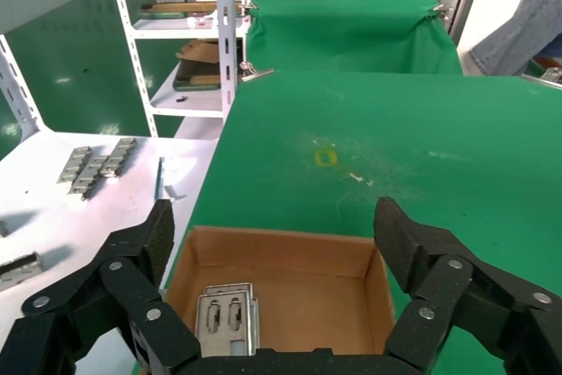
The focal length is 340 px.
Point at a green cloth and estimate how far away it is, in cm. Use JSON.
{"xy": [353, 34], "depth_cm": 114.1}
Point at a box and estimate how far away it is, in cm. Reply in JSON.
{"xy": [316, 274], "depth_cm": 36.4}
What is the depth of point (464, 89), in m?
0.65
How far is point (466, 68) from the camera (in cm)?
165.0
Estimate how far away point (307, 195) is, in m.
0.45
